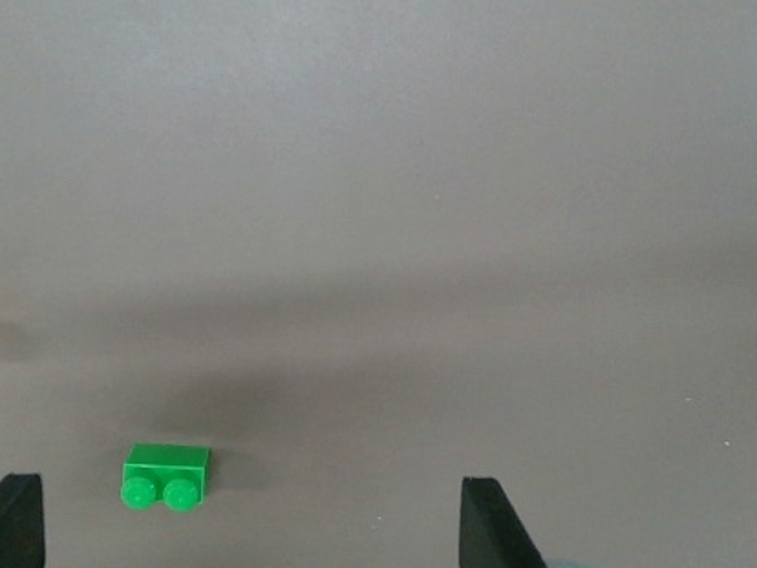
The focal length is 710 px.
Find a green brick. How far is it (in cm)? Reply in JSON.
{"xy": [170, 473], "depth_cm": 54.2}
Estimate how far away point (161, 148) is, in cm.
55.2
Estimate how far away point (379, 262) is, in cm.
56.9
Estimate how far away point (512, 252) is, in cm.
57.1
